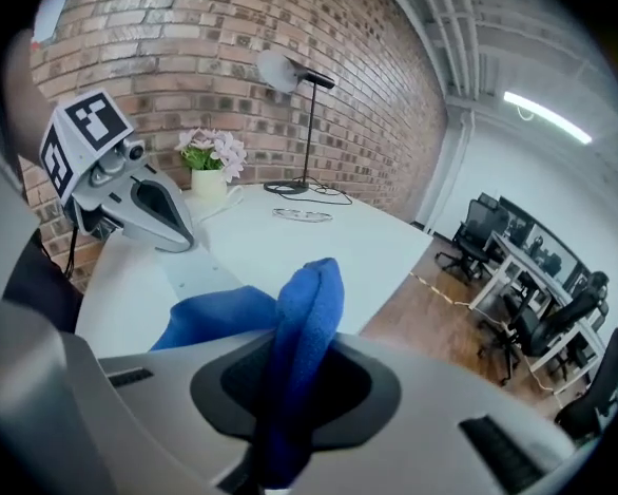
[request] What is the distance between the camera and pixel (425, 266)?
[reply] around 1.86 m
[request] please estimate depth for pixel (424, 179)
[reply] around 2.34 m
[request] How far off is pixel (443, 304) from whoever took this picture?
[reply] around 1.32 m
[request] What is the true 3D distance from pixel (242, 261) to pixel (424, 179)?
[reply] around 3.24 m
